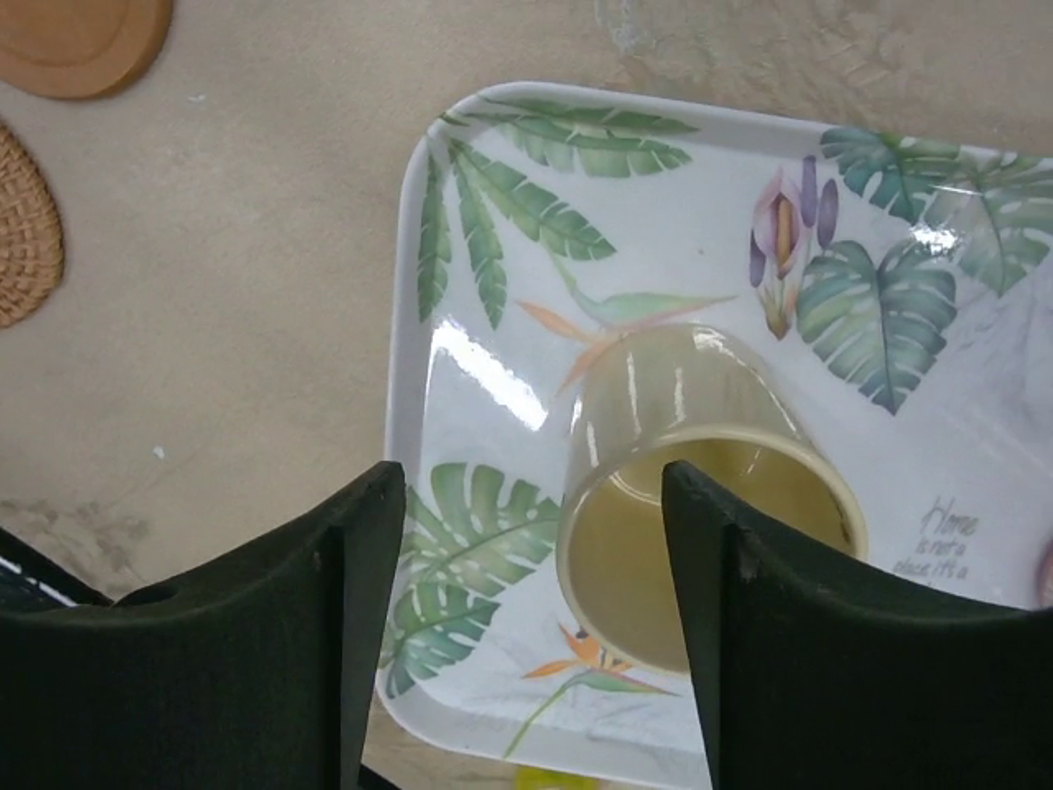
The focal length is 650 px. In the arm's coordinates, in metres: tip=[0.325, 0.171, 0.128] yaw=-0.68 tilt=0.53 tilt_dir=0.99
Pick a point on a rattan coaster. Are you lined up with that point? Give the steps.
Rattan coaster: at (30, 229)
Where the gripper would land: (552, 343)
Offset right in the picture ≈ -0.205 m
Offset up in the picture ≈ 0.044 m
Picture right, in the arm's axes = (cos(yaw), sin(yaw)) = (cos(-0.68), sin(-0.68)) = (0.778, -0.629)
Picture up, in the arm's axes = (-sin(yaw), cos(yaw)) = (0.629, 0.778)
Move = offset right × picture right + offset up × picture up = -0.205 × (0.778, -0.629) + 0.044 × (0.629, 0.778) = (-0.132, 0.163) m
New position = tip + move = (0.325, 0.171) + (-0.132, 0.163) = (0.193, 0.334) m
Length of the move = √((-0.132)² + 0.163²) = 0.210 m
Lined up (within 0.02 m)? 0.210 ≥ 0.02, so no
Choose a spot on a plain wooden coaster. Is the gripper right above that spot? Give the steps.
Plain wooden coaster: at (63, 48)
Where the gripper would land: (552, 343)
Offset right in the picture ≈ -0.170 m
Offset up in the picture ≈ 0.105 m
Picture right, in the arm's axes = (cos(yaw), sin(yaw)) = (cos(-0.68), sin(-0.68)) = (0.778, -0.629)
Picture up, in the arm's axes = (-sin(yaw), cos(yaw)) = (0.629, 0.778)
Move = offset right × picture right + offset up × picture up = -0.170 × (0.778, -0.629) + 0.105 × (0.629, 0.778) = (-0.066, 0.189) m
New position = tip + move = (0.325, 0.171) + (-0.066, 0.189) = (0.259, 0.360) m
Length of the move = √((-0.066)² + 0.189²) = 0.200 m
Lined up (within 0.02 m)? 0.200 ≥ 0.02, so no
